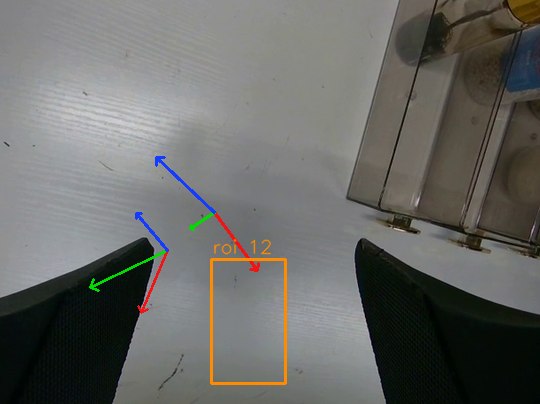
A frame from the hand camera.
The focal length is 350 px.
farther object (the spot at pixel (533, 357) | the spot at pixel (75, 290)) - the spot at pixel (75, 290)
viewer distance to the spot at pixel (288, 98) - 30.5 cm
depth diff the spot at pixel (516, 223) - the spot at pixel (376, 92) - 6.5 cm
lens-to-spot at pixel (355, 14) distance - 30.7 cm
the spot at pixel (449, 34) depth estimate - 27.5 cm
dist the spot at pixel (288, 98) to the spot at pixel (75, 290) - 25.2 cm
